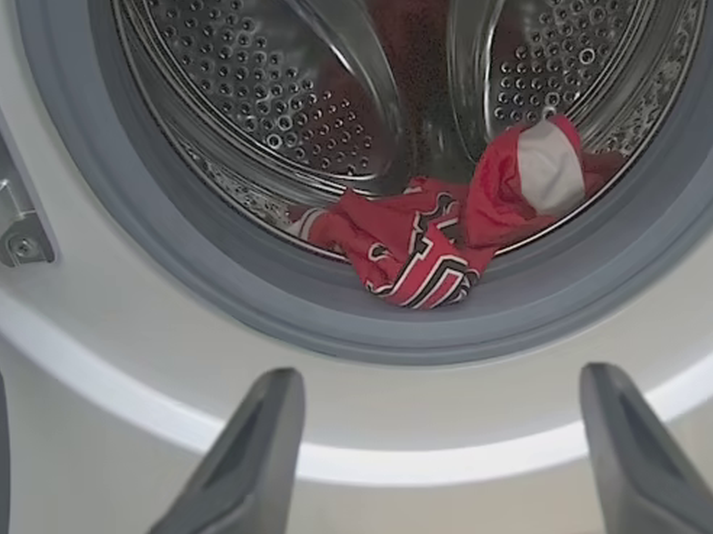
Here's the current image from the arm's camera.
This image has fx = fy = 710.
the surface at <84, 327> camera distance (m)	0.352
the surface at <623, 497> camera range (m)	0.077
the surface at <489, 511> distance from lens (m)	0.402
camera-to-surface at <78, 365> distance (m)	0.353
the surface at <64, 368> distance from viewpoint (m)	0.348
